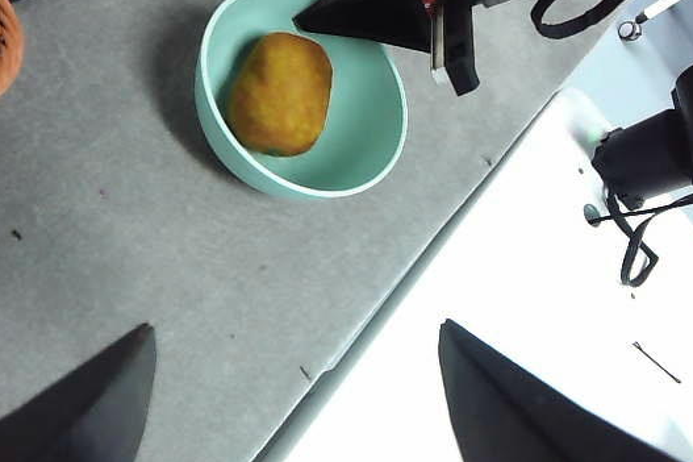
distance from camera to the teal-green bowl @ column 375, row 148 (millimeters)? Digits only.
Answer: 334
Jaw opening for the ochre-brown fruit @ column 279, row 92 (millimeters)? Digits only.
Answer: 54
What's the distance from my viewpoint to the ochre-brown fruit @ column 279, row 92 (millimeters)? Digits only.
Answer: 313
